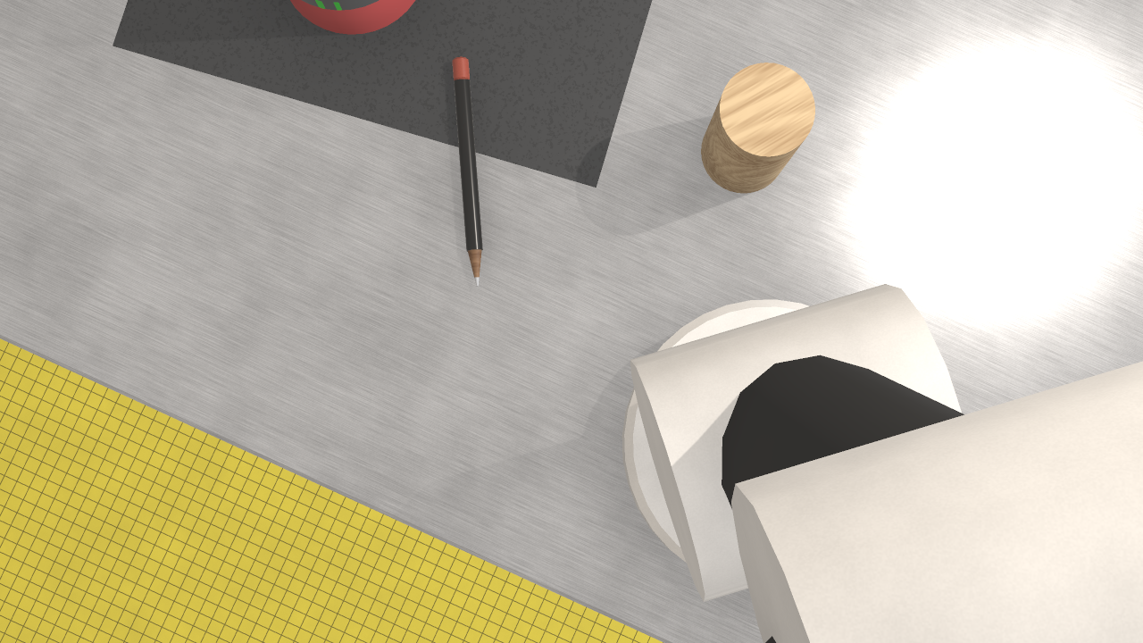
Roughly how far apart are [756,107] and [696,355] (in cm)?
12.9

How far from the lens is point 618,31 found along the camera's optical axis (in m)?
0.741

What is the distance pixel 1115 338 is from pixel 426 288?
0.349 metres

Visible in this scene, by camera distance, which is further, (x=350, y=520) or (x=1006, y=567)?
(x=350, y=520)

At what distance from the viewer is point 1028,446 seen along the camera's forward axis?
0.330m

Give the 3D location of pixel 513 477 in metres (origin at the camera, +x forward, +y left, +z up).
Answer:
(0.719, 0.029, -0.078)

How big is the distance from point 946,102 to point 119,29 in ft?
1.400

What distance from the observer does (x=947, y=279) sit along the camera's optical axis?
2.393ft

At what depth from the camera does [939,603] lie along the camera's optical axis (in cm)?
30.7

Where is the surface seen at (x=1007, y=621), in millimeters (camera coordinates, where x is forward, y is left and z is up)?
(304, -92, -63)

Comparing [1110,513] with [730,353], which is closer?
[1110,513]

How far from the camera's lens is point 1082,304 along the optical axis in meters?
0.728

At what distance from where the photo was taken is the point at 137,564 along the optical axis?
1.407 m

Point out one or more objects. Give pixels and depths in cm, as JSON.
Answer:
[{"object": "cylinder", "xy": [757, 127], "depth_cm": 64.6}]

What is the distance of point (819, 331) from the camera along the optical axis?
58.3 centimetres

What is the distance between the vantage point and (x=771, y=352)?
0.579 meters

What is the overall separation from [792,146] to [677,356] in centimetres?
12.1

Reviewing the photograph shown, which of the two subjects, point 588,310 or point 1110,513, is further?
point 588,310
